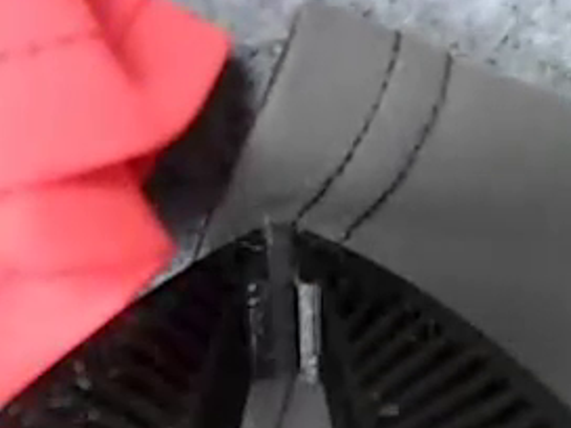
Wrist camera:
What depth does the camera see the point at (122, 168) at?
Roughly 9.1 cm.

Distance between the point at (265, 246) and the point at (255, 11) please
Roughly 2.9 cm.

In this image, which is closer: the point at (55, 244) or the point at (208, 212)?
The point at (55, 244).

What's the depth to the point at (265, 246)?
Roughly 12.1 cm.

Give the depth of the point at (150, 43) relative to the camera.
Roughly 9.8 cm.

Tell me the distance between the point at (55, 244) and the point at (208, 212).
Roughly 3.8 cm.

